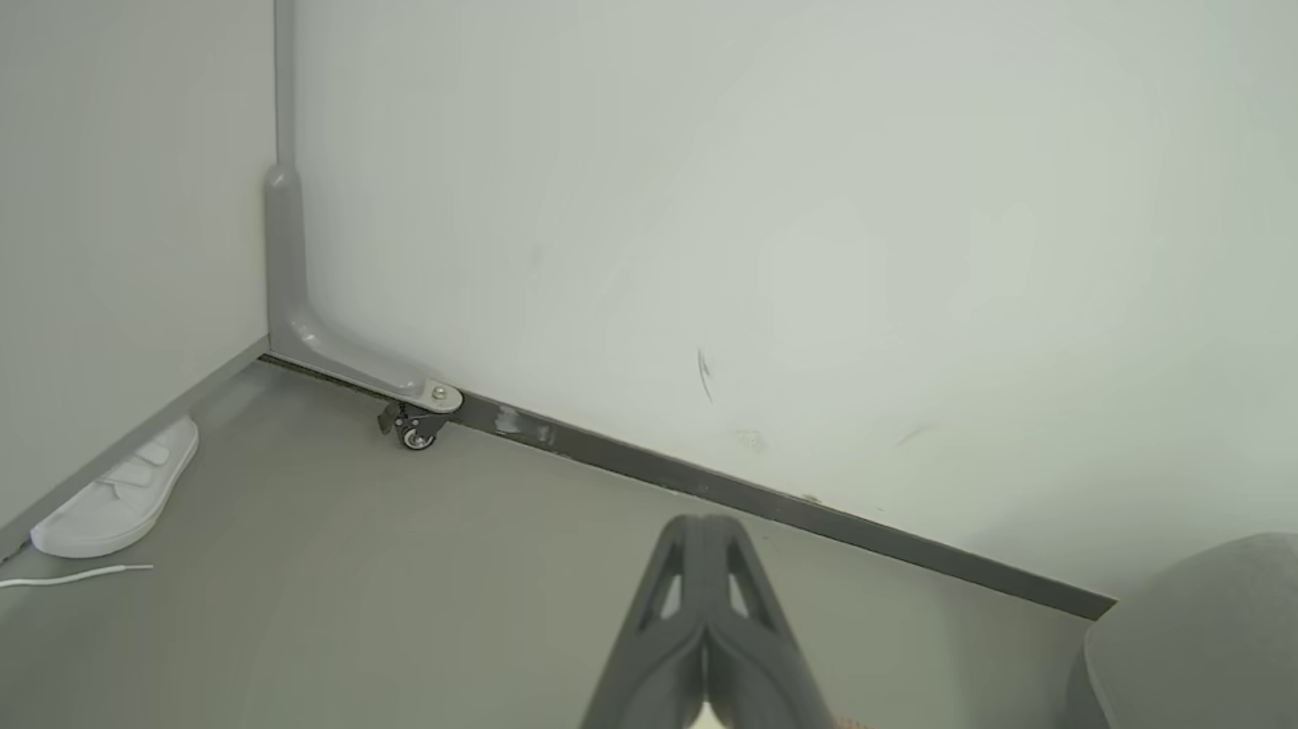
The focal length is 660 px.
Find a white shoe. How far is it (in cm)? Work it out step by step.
Pixel: (118, 491)
Endpoints: (53, 555), (196, 451)
Size in the image = √((196 - 53)² + (555 - 451)²) = 177 px
Physical size ≈ 14.0 cm
Depth = focal length × physical size / size in the image = 660 × 14.0 / 177 = 52.2 cm
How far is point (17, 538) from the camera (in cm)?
42.8
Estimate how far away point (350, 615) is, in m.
0.547
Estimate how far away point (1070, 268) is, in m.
0.616
